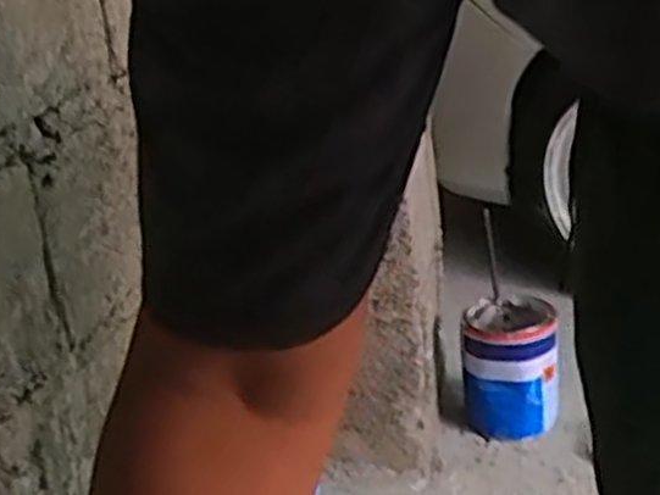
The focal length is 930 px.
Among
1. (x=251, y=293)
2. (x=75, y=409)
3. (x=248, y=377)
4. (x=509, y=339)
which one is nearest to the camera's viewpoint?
(x=251, y=293)

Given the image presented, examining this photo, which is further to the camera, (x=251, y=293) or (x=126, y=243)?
(x=126, y=243)

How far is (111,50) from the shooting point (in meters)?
0.95

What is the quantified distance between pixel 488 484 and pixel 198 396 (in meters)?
1.21

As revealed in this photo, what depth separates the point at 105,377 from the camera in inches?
37.81

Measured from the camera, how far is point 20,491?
2.718ft

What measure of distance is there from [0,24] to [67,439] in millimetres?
396

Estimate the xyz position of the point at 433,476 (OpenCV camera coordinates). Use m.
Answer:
(0.170, 0.375, 1.524)

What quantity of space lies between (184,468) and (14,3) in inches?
21.09

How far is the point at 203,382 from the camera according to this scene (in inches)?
14.65

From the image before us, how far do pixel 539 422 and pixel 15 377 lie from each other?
3.384ft

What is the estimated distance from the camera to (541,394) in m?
1.59

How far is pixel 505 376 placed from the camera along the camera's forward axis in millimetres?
1559

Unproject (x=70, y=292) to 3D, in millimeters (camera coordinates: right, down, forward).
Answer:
(-249, 43, 893)

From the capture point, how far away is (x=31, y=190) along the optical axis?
817 mm

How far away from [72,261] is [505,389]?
95.5 cm

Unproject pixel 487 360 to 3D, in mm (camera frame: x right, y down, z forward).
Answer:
(265, 190, 1569)

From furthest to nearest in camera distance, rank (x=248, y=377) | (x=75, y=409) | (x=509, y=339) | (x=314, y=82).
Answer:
(x=509, y=339) > (x=75, y=409) > (x=248, y=377) > (x=314, y=82)

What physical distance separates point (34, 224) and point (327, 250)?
0.56 m

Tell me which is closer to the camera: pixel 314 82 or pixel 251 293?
pixel 314 82

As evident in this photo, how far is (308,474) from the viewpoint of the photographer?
0.40 metres

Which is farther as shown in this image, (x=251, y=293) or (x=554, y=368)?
(x=554, y=368)

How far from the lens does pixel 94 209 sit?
923 millimetres
